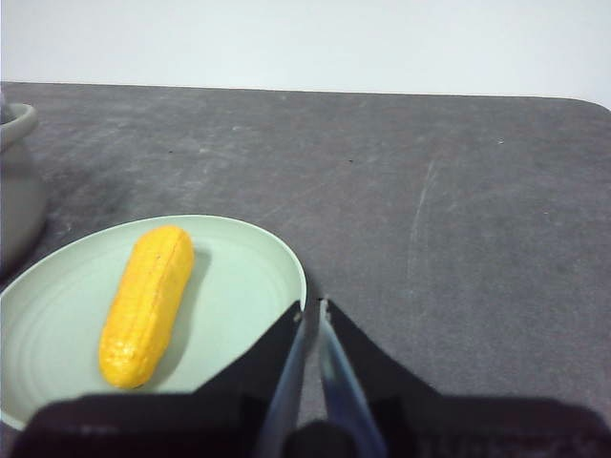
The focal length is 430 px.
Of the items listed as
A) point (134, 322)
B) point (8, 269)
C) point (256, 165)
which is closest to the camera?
point (134, 322)

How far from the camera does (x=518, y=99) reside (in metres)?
0.709

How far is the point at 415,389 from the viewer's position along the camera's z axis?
8.1 centimetres

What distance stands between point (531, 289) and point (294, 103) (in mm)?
499

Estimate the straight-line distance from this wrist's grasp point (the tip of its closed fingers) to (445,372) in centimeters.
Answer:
16.2

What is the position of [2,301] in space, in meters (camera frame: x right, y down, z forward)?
(-0.203, 0.048, 0.281)

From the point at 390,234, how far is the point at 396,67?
0.442m

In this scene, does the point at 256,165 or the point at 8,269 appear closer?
the point at 8,269

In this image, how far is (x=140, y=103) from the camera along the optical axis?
714 millimetres

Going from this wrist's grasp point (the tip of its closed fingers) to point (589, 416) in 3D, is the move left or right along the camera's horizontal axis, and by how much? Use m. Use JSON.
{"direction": "right", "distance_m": 0.036}

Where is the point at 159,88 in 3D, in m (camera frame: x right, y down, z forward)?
(-0.279, -0.254, 0.788)

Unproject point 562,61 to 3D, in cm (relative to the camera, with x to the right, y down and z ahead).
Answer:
(39.4, -26.3, 68.1)

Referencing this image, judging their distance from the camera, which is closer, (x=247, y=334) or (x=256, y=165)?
(x=247, y=334)

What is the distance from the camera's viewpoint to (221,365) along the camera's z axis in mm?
262

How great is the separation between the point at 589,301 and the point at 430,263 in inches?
4.44

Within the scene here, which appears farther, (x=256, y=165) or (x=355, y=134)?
(x=355, y=134)

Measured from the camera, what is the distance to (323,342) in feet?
0.363

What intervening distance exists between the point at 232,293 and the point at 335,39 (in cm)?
54.6

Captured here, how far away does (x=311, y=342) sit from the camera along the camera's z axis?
0.283m

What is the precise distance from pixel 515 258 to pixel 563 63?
49.3 cm

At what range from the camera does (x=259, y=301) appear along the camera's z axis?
12.08 inches

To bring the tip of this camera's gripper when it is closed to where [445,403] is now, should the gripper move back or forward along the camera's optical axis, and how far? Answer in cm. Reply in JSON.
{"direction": "back", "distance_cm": 7.7}

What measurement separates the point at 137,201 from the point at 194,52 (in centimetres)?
42.7

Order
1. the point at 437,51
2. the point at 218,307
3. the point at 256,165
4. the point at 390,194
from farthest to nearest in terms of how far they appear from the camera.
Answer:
the point at 437,51, the point at 256,165, the point at 390,194, the point at 218,307

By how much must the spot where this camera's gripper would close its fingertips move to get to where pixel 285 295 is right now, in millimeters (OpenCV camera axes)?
(-19, 22, 168)

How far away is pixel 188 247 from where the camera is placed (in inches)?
12.72

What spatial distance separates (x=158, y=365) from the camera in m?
0.264
